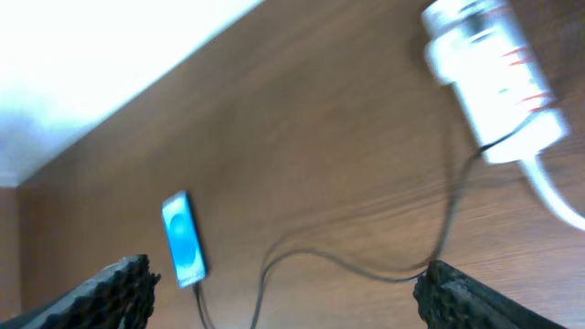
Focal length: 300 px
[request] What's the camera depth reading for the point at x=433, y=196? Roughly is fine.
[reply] Along the camera's viewing axis, the point at x=433, y=196 is 35 centimeters out.
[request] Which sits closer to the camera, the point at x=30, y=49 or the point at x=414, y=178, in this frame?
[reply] Comparing the point at x=30, y=49 with the point at x=414, y=178, the nearer to the camera is the point at x=414, y=178.
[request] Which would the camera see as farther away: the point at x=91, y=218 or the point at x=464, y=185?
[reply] Between the point at x=91, y=218 and the point at x=464, y=185, the one lying at greater depth is the point at x=91, y=218.
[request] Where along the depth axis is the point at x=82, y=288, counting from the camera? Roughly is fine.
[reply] The point at x=82, y=288 appears at a camera distance of 7 centimeters.
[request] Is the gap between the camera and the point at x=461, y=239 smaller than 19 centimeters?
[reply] Nope.
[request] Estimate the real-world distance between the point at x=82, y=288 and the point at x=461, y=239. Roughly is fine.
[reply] The distance separating the point at x=82, y=288 and the point at x=461, y=239 is roughly 37 centimeters.
